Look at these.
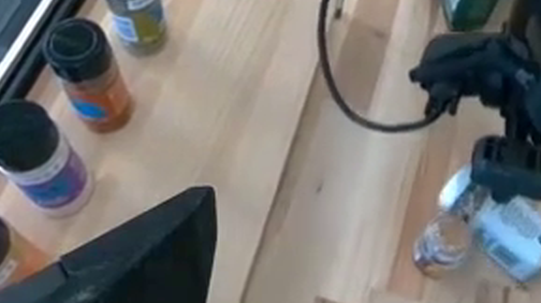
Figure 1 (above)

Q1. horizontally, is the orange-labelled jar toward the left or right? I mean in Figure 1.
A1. left

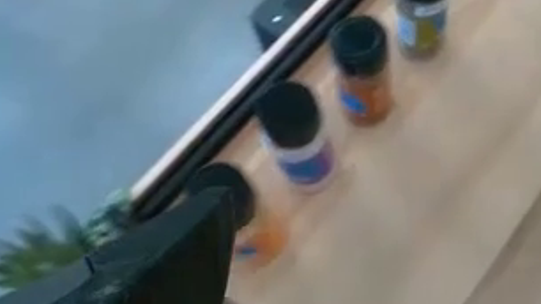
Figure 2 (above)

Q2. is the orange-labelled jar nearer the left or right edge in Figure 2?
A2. right

